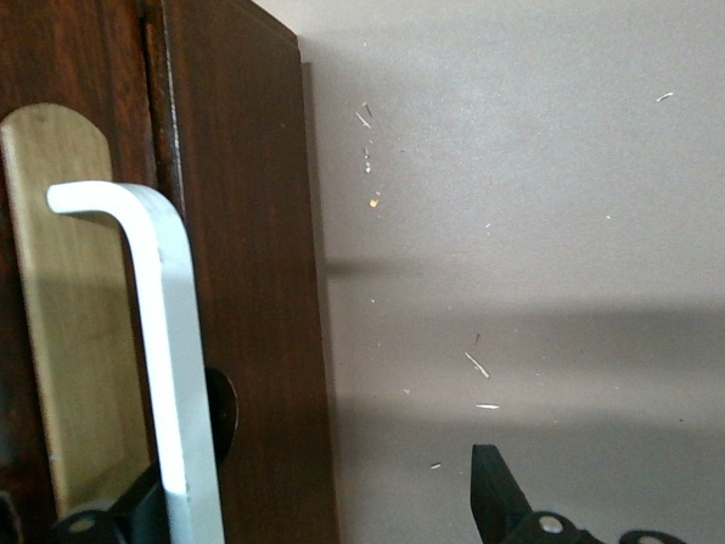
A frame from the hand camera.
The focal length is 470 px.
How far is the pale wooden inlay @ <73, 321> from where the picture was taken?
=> 123 mm
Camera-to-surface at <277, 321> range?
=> 220 mm
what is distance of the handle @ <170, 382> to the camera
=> 116 mm
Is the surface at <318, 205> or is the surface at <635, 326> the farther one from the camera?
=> The surface at <318, 205>
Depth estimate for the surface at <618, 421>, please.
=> 227 mm
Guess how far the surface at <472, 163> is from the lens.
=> 235 mm
